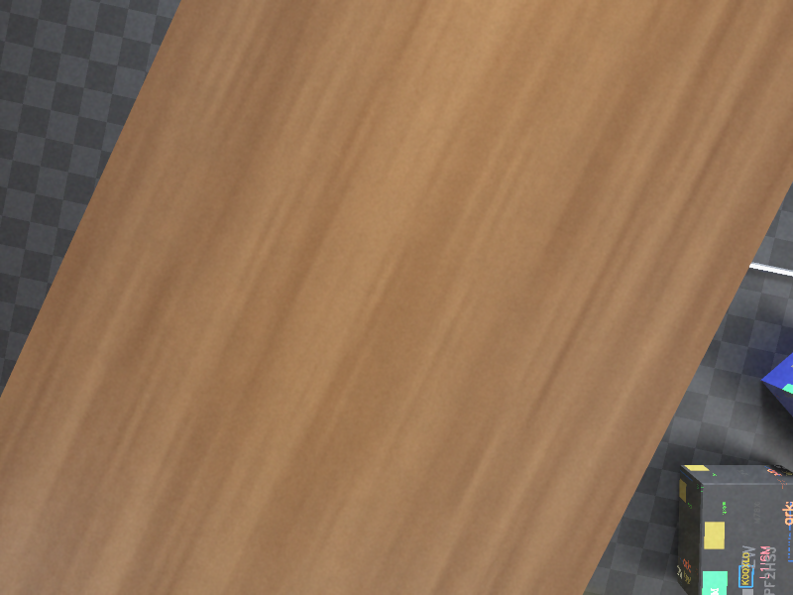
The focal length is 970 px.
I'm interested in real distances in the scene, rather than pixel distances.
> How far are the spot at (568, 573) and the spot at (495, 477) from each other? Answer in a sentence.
The Euclidean distance from the spot at (568, 573) to the spot at (495, 477) measures 3.2 centimetres.
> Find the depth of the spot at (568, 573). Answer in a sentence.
As far as I can tell, the spot at (568, 573) is 25.1 centimetres from the camera.
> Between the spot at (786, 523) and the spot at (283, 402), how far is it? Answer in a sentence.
A straight line from the spot at (283, 402) to the spot at (786, 523) would be 34.3 centimetres long.
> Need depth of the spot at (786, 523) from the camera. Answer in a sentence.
The camera sees the spot at (786, 523) at a depth of 48.9 centimetres.
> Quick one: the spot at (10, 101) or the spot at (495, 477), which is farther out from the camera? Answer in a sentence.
When the spot at (495, 477) and the spot at (10, 101) are compared by camera distance, the farther is the spot at (10, 101).
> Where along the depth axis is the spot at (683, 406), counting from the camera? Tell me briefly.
The camera depth at the spot at (683, 406) is 52.2 centimetres.
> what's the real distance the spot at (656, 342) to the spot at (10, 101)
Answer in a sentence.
The spot at (656, 342) and the spot at (10, 101) sit about 39.3 centimetres from each other.
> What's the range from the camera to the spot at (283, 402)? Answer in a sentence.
The spot at (283, 402) has a depth from the camera of 24.7 centimetres.
